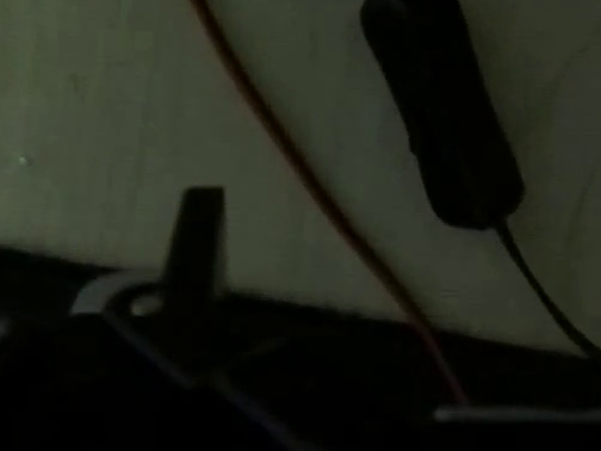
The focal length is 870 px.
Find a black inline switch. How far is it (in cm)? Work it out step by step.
Location: (409, 13)
Endpoints: (402, 118), (484, 86)
Apparent size = √((484 - 402)² + (118 - 86)²) = 88 px
Physical size ≈ 2.0 cm
Distance from the camera = focal length × physical size / apparent size = 870 × 2.0 / 88 = 19.8 cm
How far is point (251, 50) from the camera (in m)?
0.200
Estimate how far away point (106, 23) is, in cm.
19.4
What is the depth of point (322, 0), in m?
0.201
